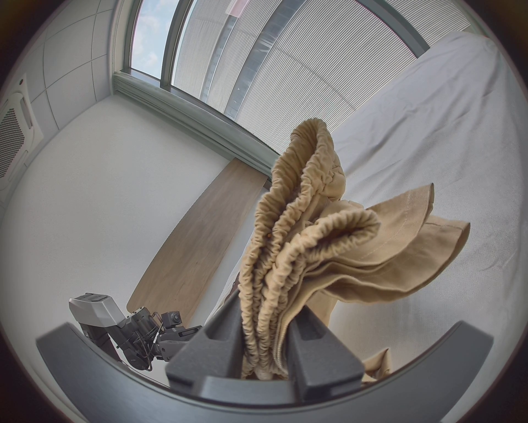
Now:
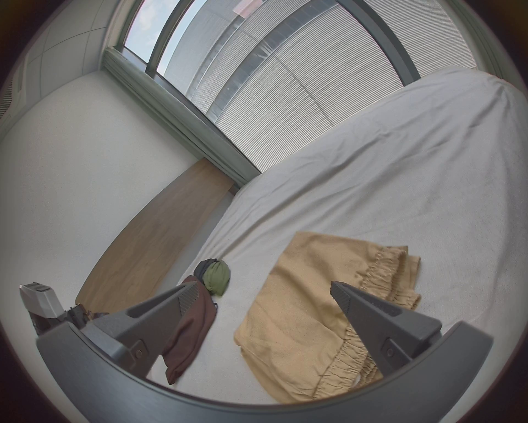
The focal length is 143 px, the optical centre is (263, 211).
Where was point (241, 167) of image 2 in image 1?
[272, 161]
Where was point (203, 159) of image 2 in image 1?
[235, 160]
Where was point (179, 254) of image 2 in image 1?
[226, 250]
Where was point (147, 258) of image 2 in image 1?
[197, 258]
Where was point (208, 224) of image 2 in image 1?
[250, 220]
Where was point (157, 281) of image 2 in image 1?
[208, 279]
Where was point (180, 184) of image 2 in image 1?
[217, 185]
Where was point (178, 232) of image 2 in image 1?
[222, 230]
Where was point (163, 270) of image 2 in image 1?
[213, 267]
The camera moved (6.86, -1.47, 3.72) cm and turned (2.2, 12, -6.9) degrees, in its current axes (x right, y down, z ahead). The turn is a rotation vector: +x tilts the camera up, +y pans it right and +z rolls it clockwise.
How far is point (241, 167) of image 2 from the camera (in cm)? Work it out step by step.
In image 1: (272, 161)
Lens distortion: small
With the camera's turn undone = (272, 161) rotated by (-2.2, -12, 6.9) degrees = (248, 167)
Shift in x = 248 - 241 = 7 px, too small to triangulate
Depth by eye ≈ 121.9 cm
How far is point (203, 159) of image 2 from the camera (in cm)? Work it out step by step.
In image 1: (235, 160)
Lens distortion: small
With the camera's turn undone = (235, 160) rotated by (-2.2, -12, 6.9) degrees = (209, 158)
Shift in x = 209 - 203 = 6 px, too small to triangulate
Depth by eye ≈ 123.4 cm
